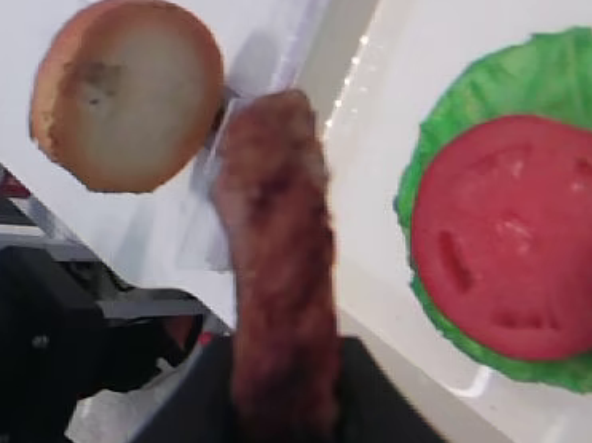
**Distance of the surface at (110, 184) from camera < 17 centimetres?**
no

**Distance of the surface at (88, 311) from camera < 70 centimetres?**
yes

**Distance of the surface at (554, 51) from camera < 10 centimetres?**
no

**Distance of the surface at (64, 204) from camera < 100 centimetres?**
yes

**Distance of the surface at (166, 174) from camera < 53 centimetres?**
yes

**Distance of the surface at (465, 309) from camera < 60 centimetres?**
yes

